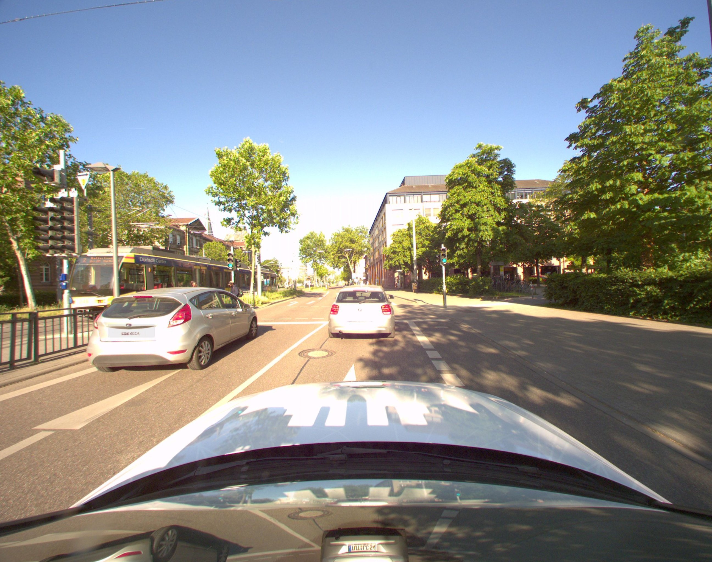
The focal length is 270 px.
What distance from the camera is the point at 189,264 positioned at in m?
16.4

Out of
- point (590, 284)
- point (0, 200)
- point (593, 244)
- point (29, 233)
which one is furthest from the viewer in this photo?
point (593, 244)

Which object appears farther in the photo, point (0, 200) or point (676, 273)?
point (0, 200)

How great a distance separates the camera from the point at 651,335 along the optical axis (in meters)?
6.22

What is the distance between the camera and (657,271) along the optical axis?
346 inches

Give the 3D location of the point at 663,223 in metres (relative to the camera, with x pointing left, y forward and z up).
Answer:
(-9.20, 8.11, 1.69)

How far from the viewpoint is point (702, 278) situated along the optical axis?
7.64 meters

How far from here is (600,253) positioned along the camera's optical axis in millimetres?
23366

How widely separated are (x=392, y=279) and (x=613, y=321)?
49841mm

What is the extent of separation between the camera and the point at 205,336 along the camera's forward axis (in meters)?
4.83

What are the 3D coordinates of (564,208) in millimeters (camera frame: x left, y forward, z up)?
(-8671, 11381, 2996)

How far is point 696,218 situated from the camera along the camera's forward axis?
24.9 ft

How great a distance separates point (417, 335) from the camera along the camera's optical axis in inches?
287

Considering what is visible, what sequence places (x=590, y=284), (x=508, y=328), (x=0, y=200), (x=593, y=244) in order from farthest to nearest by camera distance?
(x=593, y=244) > (x=0, y=200) > (x=590, y=284) > (x=508, y=328)

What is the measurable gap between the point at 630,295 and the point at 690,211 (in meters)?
3.02

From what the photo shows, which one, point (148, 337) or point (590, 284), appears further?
point (590, 284)

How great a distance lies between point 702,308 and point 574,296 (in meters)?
3.72

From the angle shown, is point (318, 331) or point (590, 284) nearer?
point (318, 331)

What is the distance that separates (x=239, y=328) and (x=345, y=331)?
8.24 ft

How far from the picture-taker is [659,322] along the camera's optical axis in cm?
749

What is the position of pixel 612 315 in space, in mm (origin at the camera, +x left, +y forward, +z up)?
(-8551, 9048, -1223)

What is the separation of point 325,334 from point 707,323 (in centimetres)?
1016

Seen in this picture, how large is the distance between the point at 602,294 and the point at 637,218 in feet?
9.27
